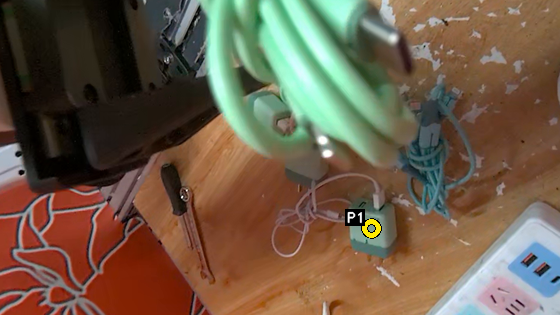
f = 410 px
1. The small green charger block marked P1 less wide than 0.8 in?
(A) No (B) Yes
(A)
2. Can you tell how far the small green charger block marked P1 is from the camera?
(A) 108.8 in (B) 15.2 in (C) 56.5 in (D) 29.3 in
(B)
